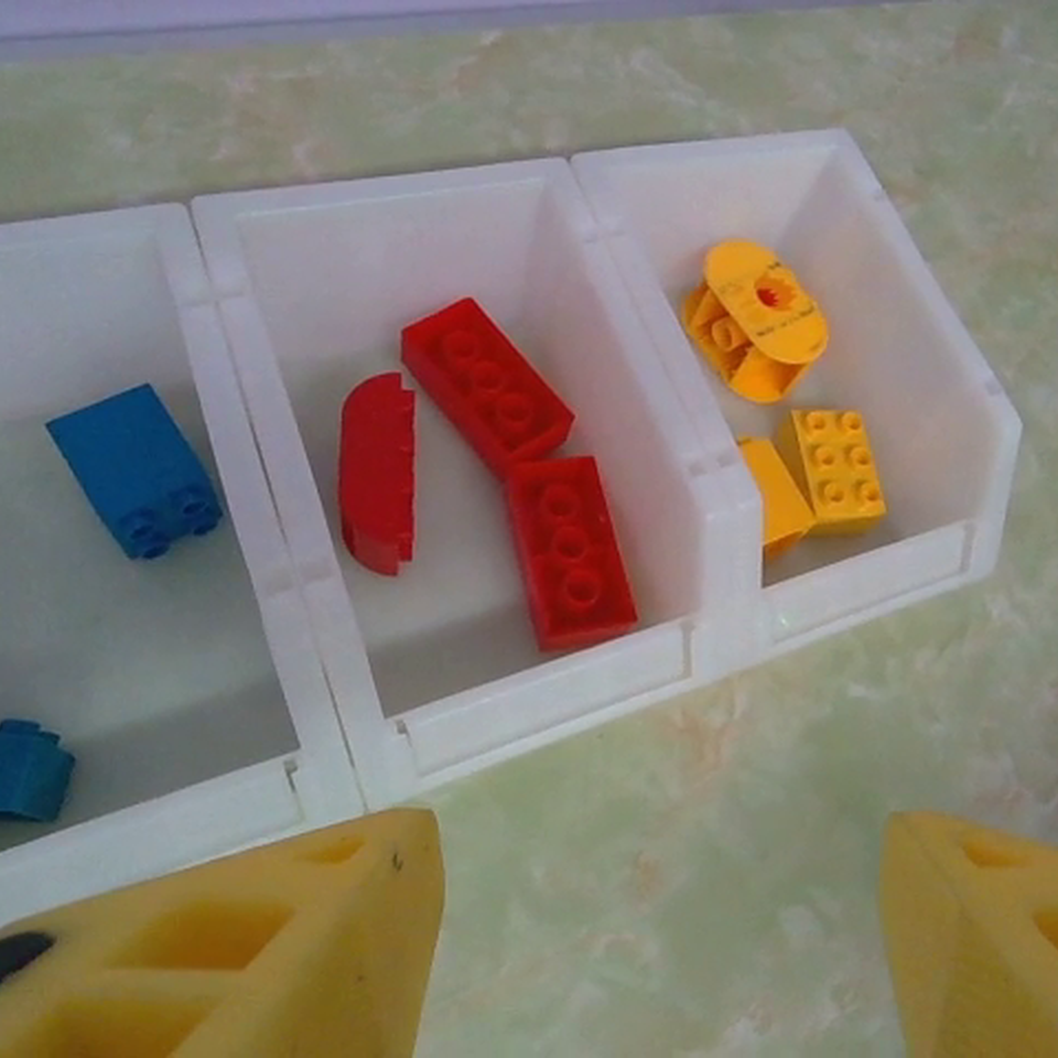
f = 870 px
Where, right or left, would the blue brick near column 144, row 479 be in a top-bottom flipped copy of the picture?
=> left
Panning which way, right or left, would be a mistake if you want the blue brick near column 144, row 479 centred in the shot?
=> right
